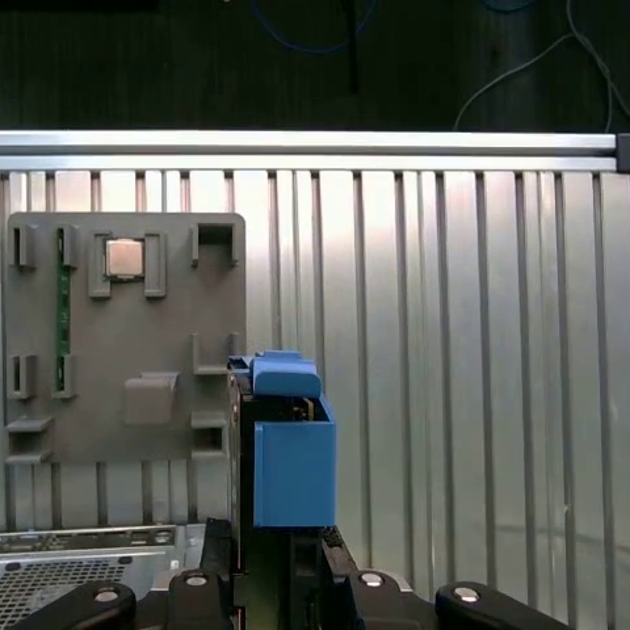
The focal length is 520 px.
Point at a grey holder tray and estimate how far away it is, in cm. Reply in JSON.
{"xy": [125, 305], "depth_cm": 45.2}
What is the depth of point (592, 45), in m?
1.364
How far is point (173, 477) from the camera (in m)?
0.460
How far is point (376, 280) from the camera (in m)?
0.479
